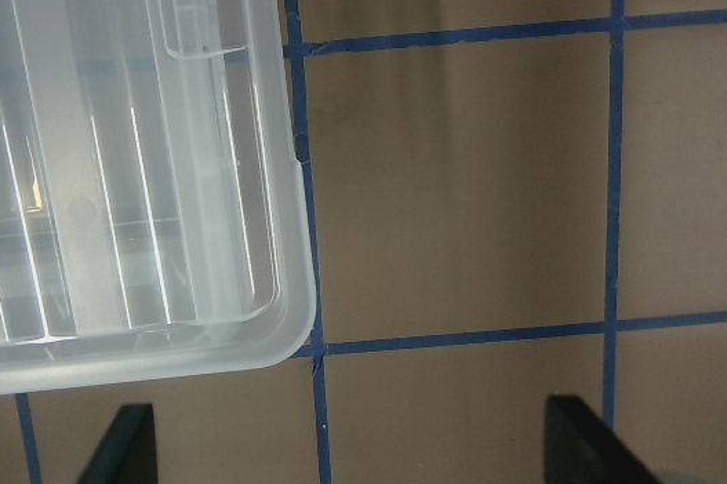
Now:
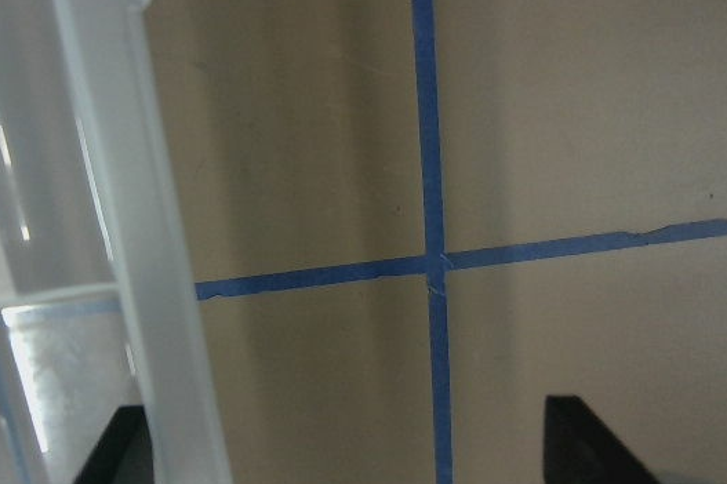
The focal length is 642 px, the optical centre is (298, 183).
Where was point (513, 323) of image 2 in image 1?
[671, 74]
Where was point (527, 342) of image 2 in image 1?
[680, 91]
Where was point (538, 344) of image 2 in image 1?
[689, 93]
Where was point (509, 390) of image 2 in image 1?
[666, 130]
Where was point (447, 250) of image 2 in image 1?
[626, 14]
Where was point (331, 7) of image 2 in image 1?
out of view
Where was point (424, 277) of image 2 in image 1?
[608, 35]
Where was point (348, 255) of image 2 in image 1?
[555, 14]
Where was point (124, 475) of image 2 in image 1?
on the gripper
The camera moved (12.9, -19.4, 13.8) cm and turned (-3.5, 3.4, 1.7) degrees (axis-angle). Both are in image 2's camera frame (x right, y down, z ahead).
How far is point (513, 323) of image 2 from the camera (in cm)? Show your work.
Same point in image 1: (671, 74)
Lens distortion: small
With the camera's turn undone = (671, 74) rotated by (3.5, -3.4, -1.7) degrees = (622, 27)
Parallax in y = 27 - 323 = -296 px
Pixels from centre = 27 - 183 = -156 px
Depth = (focal length · move down - pixels from centre · move ahead) / parallax = (642 · (-19.4) - (-156) · 13.8) / (-296) = (-12454.8 - (-2152.8)) / (-296) = -10302 / (-296) = 34.8 cm
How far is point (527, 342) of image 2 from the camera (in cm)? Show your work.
Same point in image 1: (680, 91)
Lens distortion: small
With the camera's turn undone = (680, 91) rotated by (3.5, -3.4, -1.7) degrees = (631, 44)
Parallax in y = 44 - 342 = -298 px
Pixels from centre = 44 - 183 = -139 px
Depth = (focal length · move down - pixels from centre · move ahead) / parallax = (642 · (-19.4) - (-139) · 13.8) / (-298) = (-12454.8 - (-1918.2)) / (-298) = -10536.6 / (-298) = 35.4 cm
